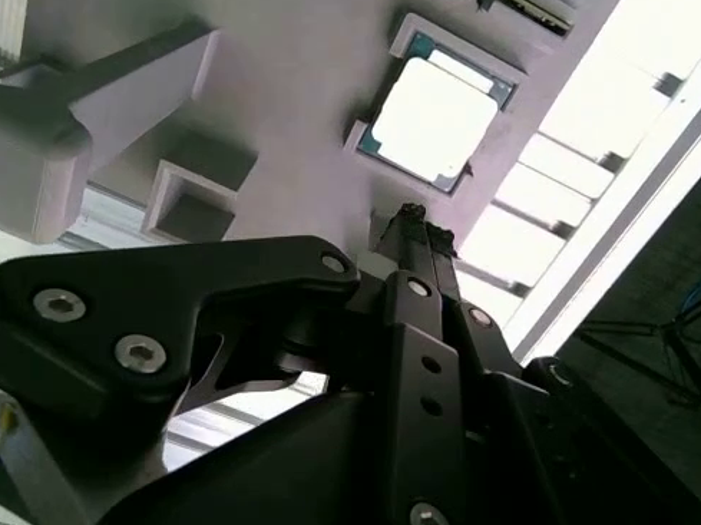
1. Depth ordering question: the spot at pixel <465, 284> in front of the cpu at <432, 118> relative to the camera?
No.
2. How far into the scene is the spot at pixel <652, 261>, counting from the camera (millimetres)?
1208
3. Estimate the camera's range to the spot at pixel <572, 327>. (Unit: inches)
12
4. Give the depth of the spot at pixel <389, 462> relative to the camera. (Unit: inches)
3
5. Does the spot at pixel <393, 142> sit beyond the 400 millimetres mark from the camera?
No.
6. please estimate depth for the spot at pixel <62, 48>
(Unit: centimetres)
25
